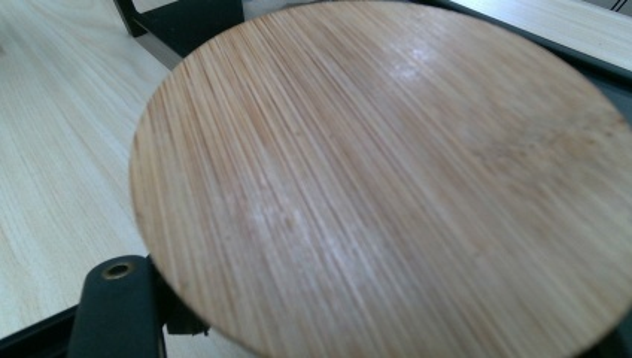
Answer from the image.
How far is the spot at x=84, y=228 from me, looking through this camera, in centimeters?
14.7 centimeters
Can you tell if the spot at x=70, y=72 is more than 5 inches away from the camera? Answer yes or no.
yes
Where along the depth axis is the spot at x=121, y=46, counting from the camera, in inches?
9.3 inches
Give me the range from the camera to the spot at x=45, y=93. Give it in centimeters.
20.3 centimeters
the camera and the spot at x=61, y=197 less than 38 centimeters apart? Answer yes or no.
yes
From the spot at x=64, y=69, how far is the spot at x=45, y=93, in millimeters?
26 millimeters
